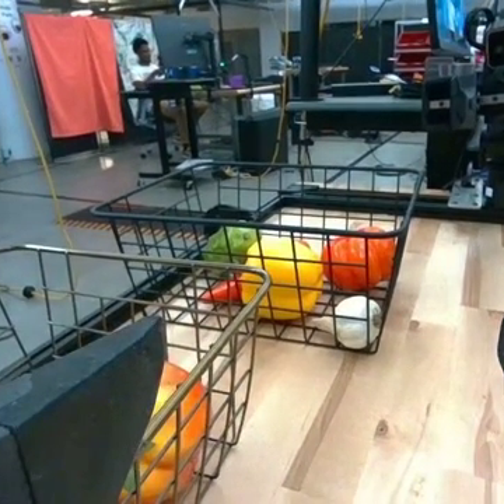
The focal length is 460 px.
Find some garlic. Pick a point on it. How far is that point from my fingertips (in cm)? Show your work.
Where the fingertips would meet: at (335, 336), depth ≈ 11.0 cm
Garlic: at (356, 328), depth ≈ 39.6 cm
Forward = object depth - fingertip depth = 39.6 - 11.0 = 28.6 cm
Right of the fingertips ≈ 4.4 cm
Down from the fingertips ≈ 4.3 cm
Straight-line distance = √(forward² + right² + down²) = √(28.6² + 4.4² + 4.3²) = 29.3 cm
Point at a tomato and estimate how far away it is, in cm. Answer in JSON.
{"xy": [350, 259], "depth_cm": 47.5}
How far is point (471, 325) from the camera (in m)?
0.436
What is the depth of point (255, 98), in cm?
482.0
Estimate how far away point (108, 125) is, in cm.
550.4
